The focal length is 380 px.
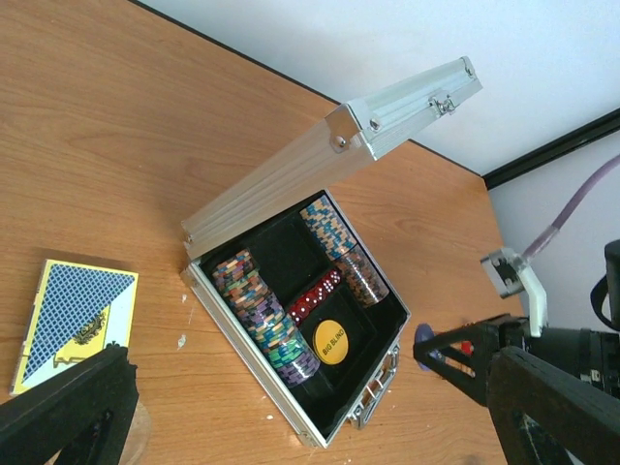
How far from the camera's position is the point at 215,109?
1.476 feet

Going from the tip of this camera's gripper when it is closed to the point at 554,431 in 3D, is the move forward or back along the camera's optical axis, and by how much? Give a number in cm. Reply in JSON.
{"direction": "back", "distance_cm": 2.4}

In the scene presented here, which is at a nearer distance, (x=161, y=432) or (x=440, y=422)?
(x=161, y=432)

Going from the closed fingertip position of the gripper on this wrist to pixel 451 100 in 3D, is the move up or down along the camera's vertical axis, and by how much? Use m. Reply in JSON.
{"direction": "up", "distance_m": 0.125}

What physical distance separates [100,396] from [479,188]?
0.87 m

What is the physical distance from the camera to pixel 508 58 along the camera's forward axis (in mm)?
578

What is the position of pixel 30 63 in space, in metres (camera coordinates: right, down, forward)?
(-0.248, -0.153, 0.337)

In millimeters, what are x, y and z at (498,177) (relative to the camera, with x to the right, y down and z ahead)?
(450, -131, 886)

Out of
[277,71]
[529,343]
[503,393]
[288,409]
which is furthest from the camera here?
[277,71]

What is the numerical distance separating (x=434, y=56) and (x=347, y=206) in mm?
268

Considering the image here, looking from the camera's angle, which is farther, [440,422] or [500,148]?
[500,148]

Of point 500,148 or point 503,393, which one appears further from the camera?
point 500,148

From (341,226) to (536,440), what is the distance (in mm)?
367

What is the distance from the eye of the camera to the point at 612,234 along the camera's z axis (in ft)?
2.31

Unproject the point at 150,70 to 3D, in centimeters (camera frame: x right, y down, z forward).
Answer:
(-17.2, -18.0, 41.4)

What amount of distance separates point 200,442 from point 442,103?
0.32 metres

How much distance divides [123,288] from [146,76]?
0.798 ft

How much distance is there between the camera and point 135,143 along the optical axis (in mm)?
370

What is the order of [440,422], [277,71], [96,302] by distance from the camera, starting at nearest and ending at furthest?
1. [96,302]
2. [440,422]
3. [277,71]

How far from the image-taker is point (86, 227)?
0.32 meters

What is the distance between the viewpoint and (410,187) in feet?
2.15

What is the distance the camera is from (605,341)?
278 millimetres

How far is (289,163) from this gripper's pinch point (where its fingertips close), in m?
0.14

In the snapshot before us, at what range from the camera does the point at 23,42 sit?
0.34 m

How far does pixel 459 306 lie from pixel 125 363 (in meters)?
0.60

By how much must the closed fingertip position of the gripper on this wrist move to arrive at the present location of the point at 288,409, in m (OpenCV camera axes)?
(-0.018, 0.125, 0.249)

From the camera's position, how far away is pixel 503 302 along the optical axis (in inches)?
27.85
